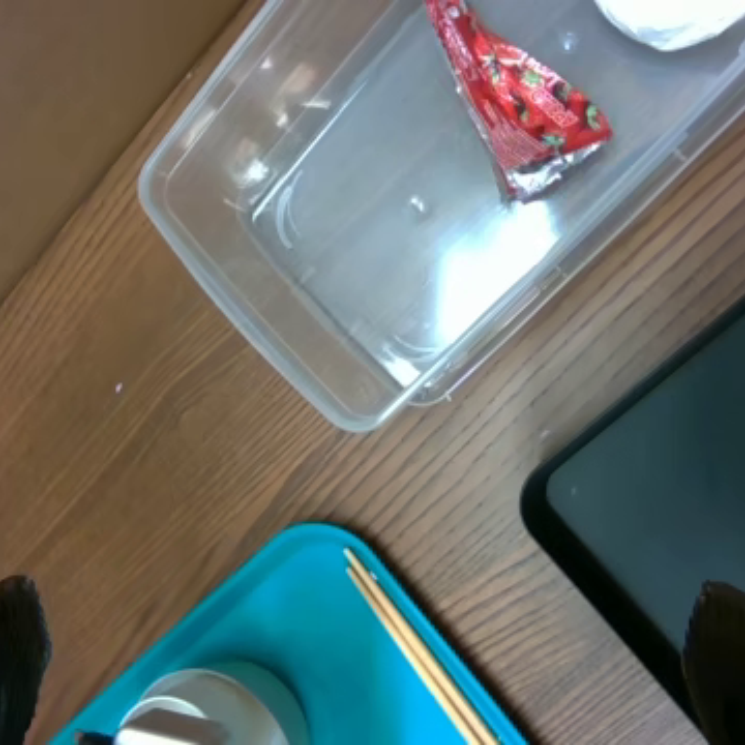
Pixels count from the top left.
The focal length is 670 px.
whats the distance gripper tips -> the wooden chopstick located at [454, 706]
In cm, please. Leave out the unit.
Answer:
35.0
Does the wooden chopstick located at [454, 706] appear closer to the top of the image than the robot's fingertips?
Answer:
no
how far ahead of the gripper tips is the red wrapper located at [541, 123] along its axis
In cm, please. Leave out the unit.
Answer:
31.2
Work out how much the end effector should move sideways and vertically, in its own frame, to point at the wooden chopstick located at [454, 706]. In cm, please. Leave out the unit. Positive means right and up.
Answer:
5.3, -27.6
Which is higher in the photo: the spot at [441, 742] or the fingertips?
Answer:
the fingertips
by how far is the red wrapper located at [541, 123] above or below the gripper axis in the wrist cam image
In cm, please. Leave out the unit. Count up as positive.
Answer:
4.2
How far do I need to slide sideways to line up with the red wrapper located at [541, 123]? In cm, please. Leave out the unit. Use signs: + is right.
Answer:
9.4
